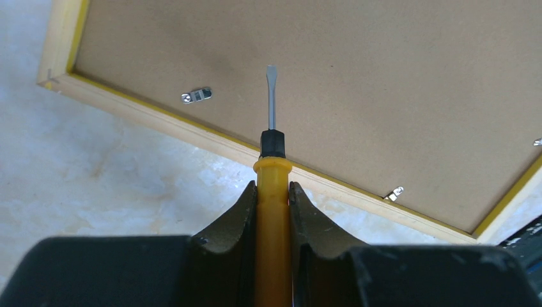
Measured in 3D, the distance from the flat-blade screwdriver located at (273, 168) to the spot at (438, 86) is 0.184 m.
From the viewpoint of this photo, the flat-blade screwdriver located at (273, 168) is 0.132 m away.
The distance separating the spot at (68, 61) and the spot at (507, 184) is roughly 0.415 m.
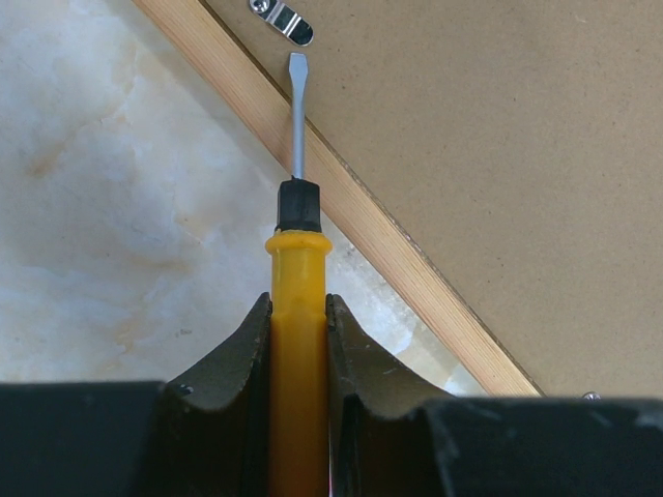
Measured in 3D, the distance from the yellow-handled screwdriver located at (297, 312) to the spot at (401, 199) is 0.067 m.
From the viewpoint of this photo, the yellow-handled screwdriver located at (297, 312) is 0.121 m away.
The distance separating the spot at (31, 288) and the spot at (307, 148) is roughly 0.121 m.
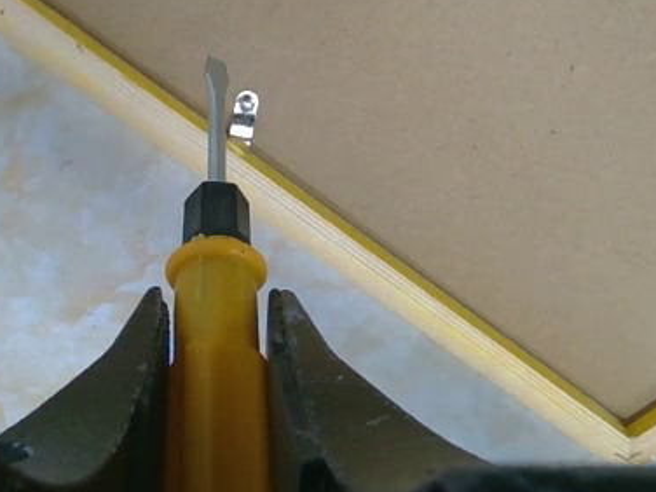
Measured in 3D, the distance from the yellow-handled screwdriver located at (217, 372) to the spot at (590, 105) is 0.183 m.
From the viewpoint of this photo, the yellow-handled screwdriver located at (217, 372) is 0.118 m away.
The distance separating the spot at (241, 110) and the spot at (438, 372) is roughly 0.142 m.
